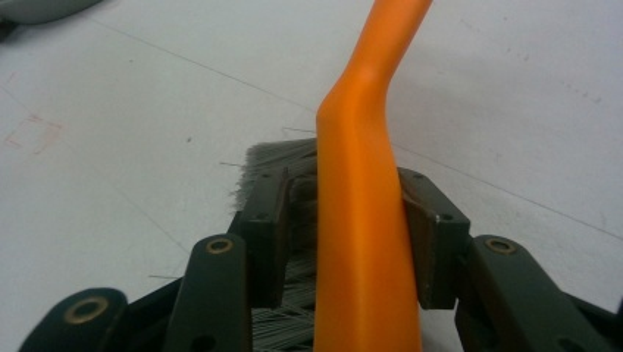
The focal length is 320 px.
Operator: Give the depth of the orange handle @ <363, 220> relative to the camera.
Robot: 3.2 inches
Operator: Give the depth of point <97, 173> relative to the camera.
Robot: 7.3 inches
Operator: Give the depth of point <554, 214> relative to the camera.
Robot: 4.6 inches
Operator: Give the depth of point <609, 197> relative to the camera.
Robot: 4.6 inches
